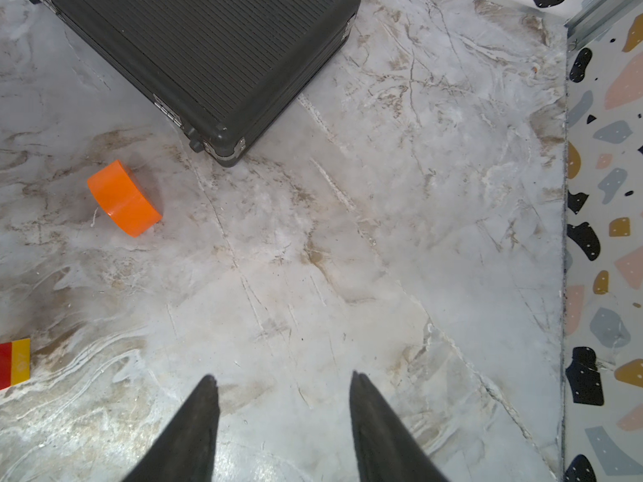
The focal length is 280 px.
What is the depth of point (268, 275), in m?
0.278
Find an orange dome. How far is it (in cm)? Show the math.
Pixel: (122, 198)
Edge pixels: (106, 212), (138, 189)
Size in pixels = √((138 - 106)² + (212 - 189)²) = 39 px
Actual size ≈ 3.2 cm
Depth = focal length × actual size / size in pixels = 280 × 3.2 / 39 = 23.0 cm
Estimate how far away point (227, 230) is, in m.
0.282
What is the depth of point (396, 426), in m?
0.071
